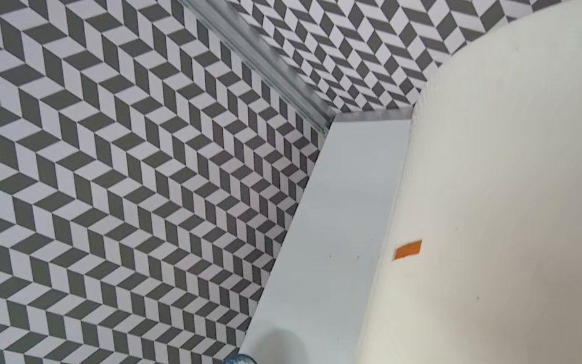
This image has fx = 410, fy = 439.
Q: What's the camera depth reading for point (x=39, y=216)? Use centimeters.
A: 47.8 centimetres.
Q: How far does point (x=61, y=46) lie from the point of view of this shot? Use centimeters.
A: 48.2 centimetres.
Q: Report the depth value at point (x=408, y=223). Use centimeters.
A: 18.2 centimetres.
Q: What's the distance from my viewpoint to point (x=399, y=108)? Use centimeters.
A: 59.0 centimetres.
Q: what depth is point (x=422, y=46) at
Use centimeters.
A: 47.9 centimetres.
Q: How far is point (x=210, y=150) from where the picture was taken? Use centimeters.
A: 60.1 centimetres.
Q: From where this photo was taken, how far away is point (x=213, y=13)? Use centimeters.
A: 56.7 centimetres.
